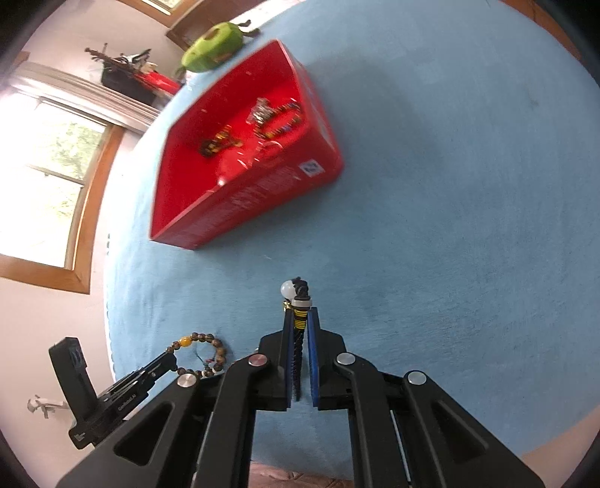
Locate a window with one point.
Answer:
(48, 165)

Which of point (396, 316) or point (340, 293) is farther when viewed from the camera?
point (340, 293)

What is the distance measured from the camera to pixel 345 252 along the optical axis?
0.635 feet

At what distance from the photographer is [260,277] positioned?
236mm

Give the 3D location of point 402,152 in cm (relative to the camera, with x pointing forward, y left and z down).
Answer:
(17.7, -9.1, -9.2)

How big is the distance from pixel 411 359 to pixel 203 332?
0.810ft

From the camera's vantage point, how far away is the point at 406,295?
0.162 m

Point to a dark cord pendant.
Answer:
(298, 300)

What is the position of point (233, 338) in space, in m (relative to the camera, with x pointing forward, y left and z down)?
(0.243, 0.077, 0.095)

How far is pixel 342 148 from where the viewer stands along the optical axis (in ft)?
0.683

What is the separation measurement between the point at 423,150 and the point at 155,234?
32.3 centimetres

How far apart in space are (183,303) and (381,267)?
27.8cm

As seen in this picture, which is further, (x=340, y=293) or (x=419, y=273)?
(x=340, y=293)

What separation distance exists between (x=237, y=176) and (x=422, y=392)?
7.35 inches

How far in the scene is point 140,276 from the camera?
0.410m

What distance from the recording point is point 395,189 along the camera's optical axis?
178mm

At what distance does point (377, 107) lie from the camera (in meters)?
0.194

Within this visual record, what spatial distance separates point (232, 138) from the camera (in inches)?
12.01

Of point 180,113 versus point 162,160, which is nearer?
point 162,160
